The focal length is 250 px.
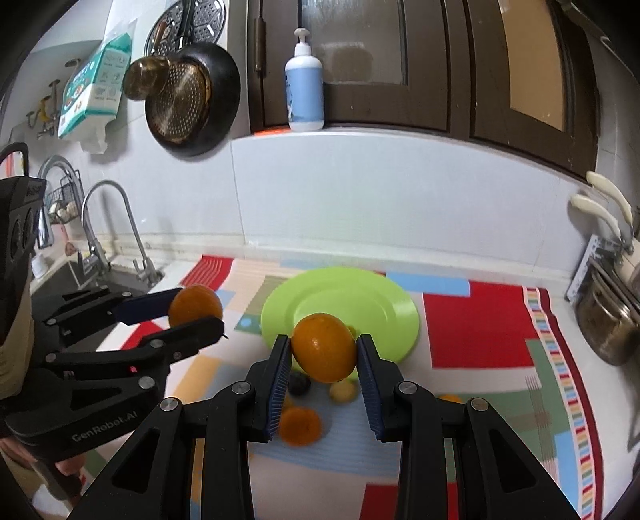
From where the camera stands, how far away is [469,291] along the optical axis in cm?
37.5

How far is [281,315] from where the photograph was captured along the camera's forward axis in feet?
1.13

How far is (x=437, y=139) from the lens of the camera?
1.011 feet

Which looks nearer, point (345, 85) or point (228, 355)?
point (228, 355)

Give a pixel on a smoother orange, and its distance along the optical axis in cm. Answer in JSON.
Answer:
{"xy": [324, 348], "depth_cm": 10.8}

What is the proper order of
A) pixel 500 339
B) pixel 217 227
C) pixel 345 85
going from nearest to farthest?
pixel 500 339 < pixel 345 85 < pixel 217 227

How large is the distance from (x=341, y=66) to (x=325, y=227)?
306mm

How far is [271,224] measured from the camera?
0.44m

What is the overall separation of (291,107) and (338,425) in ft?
1.43

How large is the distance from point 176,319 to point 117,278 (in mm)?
586

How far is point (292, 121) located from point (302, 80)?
0.07 m

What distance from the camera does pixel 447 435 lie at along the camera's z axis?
63mm

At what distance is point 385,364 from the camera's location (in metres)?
0.10

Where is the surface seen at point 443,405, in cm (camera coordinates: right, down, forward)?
(4.2, 4.5, 7.0)

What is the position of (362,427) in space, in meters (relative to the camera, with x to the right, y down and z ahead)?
(0.040, 0.157, 0.218)

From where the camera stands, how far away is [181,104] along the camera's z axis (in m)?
0.28

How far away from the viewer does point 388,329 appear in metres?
0.32

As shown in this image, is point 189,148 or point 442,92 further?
point 189,148
